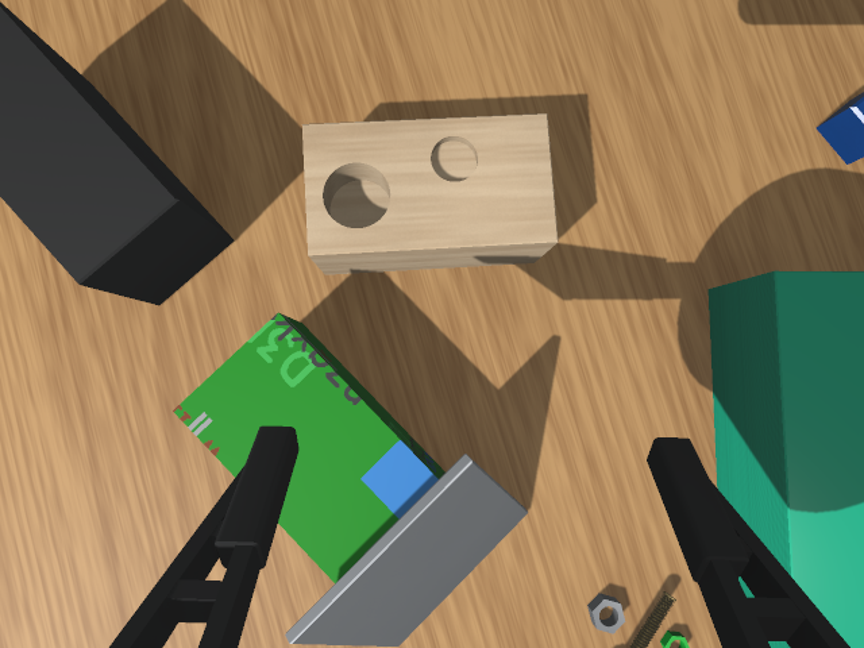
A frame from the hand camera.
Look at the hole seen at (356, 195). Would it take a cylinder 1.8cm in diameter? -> Yes.
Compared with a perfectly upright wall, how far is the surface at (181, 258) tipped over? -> 0 deg.
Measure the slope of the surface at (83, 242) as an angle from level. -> 0 deg.
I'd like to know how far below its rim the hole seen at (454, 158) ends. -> 0.5cm.
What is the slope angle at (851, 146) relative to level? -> 90 deg.
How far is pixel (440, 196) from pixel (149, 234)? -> 10.5cm.
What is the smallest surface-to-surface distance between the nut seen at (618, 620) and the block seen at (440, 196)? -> 14.9cm.
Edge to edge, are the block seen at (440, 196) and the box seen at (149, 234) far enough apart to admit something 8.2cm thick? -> No.
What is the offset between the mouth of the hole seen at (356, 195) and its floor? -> 1.9cm.
